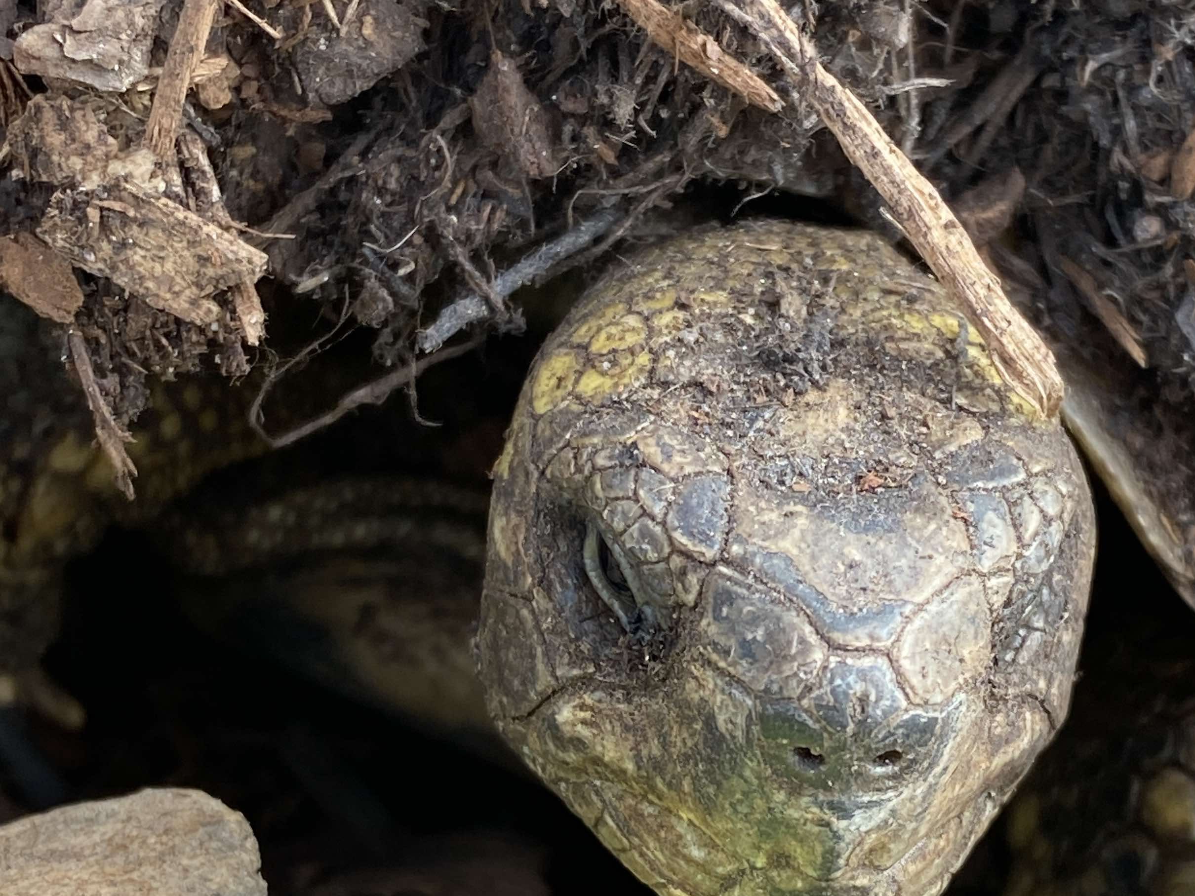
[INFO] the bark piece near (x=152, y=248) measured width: 0.5 centimeters
